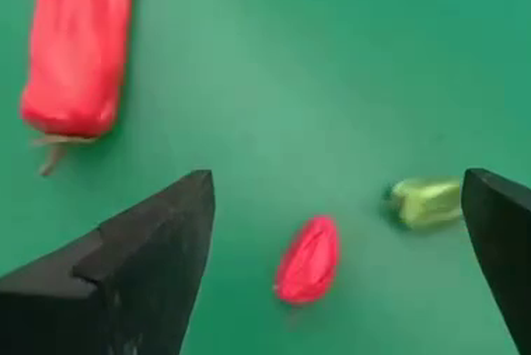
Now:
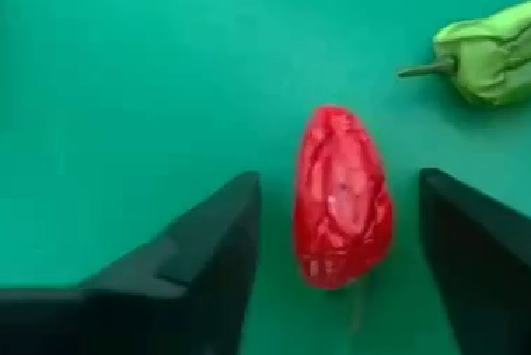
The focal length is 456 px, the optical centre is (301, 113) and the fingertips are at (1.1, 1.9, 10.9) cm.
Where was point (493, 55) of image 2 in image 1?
[420, 205]
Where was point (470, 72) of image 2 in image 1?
[407, 211]
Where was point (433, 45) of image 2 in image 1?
[391, 193]
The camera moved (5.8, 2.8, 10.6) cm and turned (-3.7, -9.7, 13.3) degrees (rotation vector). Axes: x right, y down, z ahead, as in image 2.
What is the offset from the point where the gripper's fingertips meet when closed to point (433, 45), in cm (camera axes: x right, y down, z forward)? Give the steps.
In image 1: (391, 193)
Lens distortion: small
With the camera's turn undone = (391, 193) rotated by (3.7, 9.7, -13.3) degrees = (487, 134)
Disparity in y = 134 - 45 = 89 px
Pixels from centre = 134 - 113 = 21 px
Depth = (focal length · move down - pixels from centre · move ahead) / disparity = (456 · 2.8 - 21 · 10.6) / 89 = (1276.8 - 222.6) / 89 = 1054.2 / 89 = 11.8 cm
Right of the camera = (x - centre x) · depth / focal length = (433 - 301) · 11.8 / 456 = 3.4 cm
Down from the camera = (y - centre y) · depth / focal length = (45 - 113) · 11.8 / 456 = -1.8 cm
Offset = (right, down, depth) - fingertips = (3.4, -1.8, 11.8) - (1.1, 1.9, 10.9) = (2.3, -3.7, 0.9) cm
Between the fingers? no
